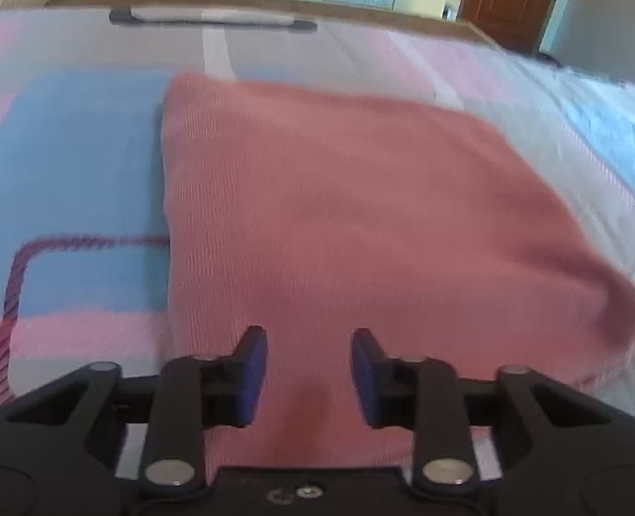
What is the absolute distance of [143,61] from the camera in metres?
0.398

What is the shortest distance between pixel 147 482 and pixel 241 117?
257 millimetres

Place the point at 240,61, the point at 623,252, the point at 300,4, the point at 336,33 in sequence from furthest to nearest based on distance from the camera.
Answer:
1. the point at 300,4
2. the point at 336,33
3. the point at 240,61
4. the point at 623,252

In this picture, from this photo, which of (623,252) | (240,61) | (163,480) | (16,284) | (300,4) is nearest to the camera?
(163,480)

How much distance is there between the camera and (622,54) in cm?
245.8

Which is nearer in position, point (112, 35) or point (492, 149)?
point (492, 149)

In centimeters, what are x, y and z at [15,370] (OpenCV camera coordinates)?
(-13.5, 5.3, 17.5)

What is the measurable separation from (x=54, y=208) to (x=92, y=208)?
2.4 centimetres

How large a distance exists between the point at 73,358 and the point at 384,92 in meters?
0.364

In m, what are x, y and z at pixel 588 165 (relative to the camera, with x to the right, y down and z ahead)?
(0.271, -0.088, 0.407)

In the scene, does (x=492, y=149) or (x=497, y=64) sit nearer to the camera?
(x=492, y=149)

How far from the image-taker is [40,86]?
1.107 feet

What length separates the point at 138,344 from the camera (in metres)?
0.200

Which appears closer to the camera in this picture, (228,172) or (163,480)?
(163,480)

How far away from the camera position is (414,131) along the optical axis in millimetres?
334

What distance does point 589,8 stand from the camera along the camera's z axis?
2.652 meters

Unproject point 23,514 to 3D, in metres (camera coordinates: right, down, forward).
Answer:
(-0.041, 0.037, 0.049)

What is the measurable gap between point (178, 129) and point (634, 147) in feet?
1.717

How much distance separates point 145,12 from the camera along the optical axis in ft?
1.619

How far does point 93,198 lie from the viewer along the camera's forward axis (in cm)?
25.9

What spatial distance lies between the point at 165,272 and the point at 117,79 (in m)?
0.230

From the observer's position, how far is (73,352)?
0.621 feet

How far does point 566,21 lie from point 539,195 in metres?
3.624
